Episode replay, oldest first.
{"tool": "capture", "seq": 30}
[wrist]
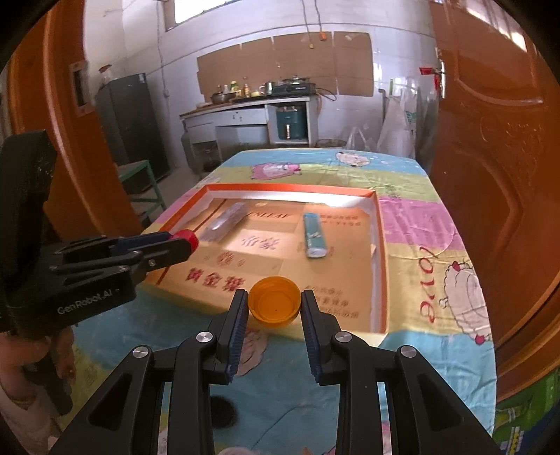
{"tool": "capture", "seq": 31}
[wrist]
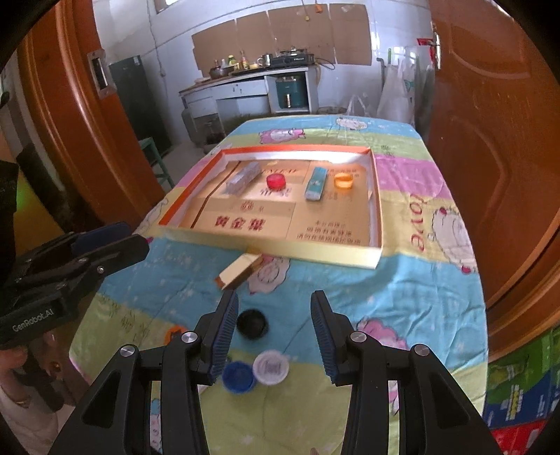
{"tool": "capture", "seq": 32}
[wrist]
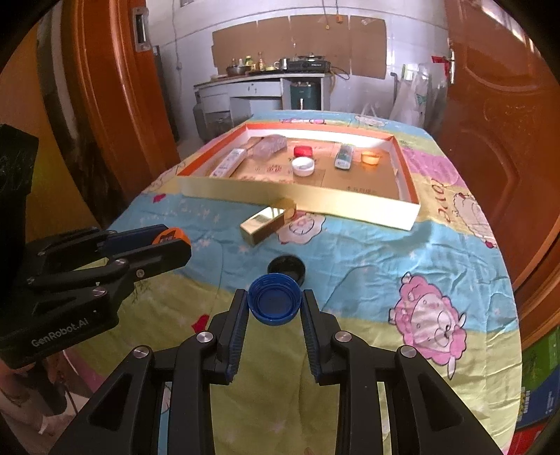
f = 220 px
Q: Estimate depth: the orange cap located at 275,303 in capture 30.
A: I'd estimate 0.12 meters.
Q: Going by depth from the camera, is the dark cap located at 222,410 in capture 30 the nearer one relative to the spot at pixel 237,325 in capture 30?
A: No.
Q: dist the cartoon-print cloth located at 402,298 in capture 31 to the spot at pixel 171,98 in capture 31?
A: That's roughly 3.03 meters.
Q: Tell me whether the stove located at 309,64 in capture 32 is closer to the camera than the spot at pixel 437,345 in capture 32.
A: No.
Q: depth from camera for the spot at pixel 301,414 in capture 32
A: The depth is 0.10 meters.
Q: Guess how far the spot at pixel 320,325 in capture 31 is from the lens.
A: Close to 0.10 meters.
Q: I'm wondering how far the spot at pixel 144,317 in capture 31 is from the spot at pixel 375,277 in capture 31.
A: Best guess: 0.28 meters.
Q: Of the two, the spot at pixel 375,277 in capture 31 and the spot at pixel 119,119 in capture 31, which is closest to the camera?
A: Closer: the spot at pixel 375,277 in capture 31
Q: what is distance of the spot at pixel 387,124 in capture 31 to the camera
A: 0.49 meters from the camera.
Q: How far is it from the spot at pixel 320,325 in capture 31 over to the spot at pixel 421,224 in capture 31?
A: My estimate is 0.24 meters.
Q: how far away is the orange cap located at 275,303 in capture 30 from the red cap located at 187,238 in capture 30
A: They're about 0.10 meters apart.
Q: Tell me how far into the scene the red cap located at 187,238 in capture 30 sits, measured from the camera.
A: About 0.17 meters.
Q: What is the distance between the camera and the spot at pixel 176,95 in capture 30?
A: Maybe 2.00 meters.
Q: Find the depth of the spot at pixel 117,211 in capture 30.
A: Approximately 0.30 meters.
